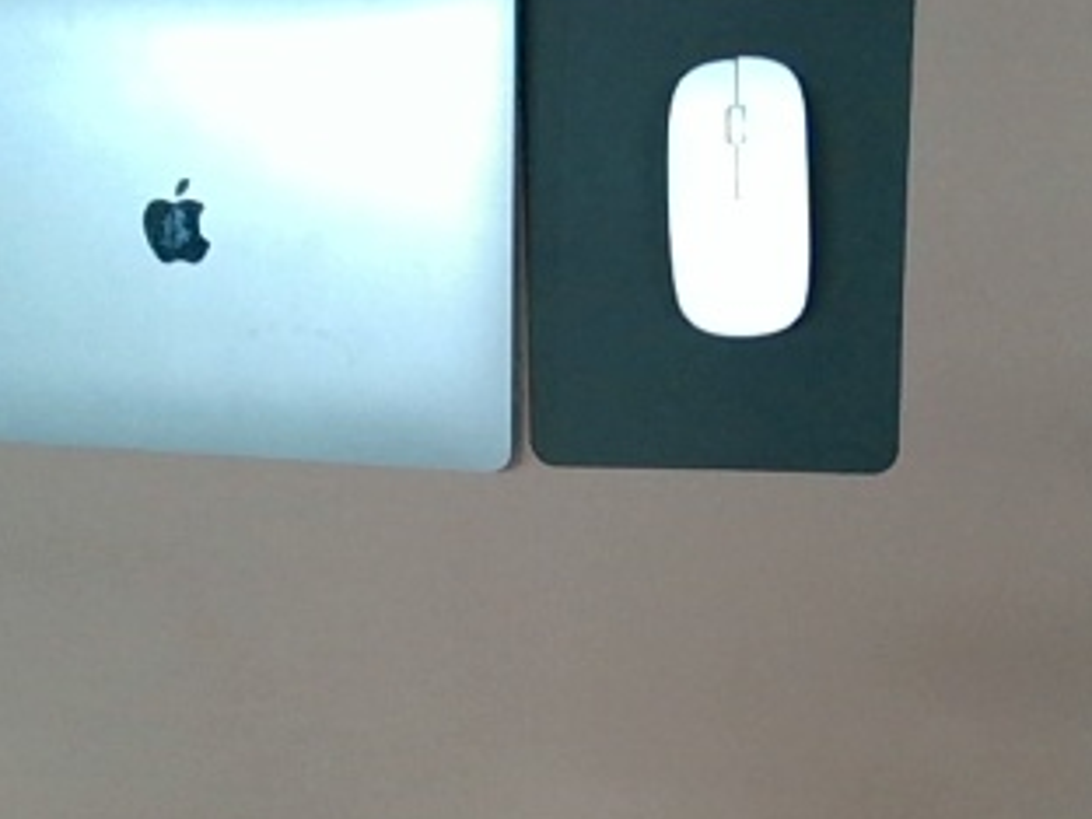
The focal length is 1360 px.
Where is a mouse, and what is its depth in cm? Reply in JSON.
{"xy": [740, 243], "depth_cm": 57.1}
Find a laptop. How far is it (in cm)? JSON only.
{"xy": [180, 201], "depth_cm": 59.0}
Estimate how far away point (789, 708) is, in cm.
63.1
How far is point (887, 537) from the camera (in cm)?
60.9
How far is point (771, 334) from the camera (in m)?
0.591
